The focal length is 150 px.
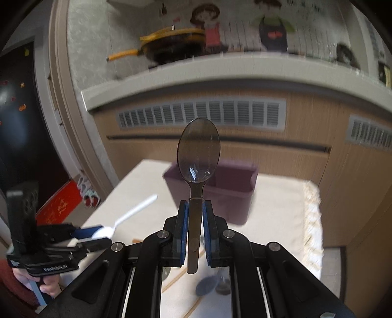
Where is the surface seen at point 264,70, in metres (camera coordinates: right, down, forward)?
(0.150, -0.206, 0.250)

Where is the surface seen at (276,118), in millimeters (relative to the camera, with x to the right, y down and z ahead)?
(202, -118, 321)

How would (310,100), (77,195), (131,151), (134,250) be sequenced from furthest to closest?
(77,195), (131,151), (310,100), (134,250)

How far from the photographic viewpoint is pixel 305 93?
25.1 cm

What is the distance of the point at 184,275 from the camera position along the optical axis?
0.751 feet

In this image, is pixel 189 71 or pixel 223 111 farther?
pixel 223 111

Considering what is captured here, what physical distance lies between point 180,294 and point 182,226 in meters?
0.222

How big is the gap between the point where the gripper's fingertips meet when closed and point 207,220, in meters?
0.035

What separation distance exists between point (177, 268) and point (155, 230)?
0.369 ft

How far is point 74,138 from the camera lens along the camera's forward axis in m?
0.553

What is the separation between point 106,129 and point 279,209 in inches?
29.43

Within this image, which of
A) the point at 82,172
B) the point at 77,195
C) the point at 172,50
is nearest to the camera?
the point at 172,50

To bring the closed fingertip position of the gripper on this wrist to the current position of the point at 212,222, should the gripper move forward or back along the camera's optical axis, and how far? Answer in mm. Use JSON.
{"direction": "back", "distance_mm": 38}

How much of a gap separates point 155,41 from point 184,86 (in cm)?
30.7

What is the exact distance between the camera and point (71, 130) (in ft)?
1.738

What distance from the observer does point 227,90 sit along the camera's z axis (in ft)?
1.094

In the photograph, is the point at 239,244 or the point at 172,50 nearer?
the point at 239,244

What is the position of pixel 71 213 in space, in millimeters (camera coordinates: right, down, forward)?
(-1353, 521, 1172)

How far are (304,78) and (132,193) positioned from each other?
1.842ft

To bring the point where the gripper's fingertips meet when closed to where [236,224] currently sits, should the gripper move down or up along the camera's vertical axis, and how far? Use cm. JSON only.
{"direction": "down", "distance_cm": 9.1}

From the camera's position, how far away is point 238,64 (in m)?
0.267

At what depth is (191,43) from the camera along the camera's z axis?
0.461m

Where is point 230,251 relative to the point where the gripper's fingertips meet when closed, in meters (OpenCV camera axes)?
(0.018, 0.010, -0.059)

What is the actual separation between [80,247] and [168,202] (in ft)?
0.914

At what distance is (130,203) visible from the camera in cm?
40.8

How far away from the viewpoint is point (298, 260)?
0.635 ft

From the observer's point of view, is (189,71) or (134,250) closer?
(134,250)
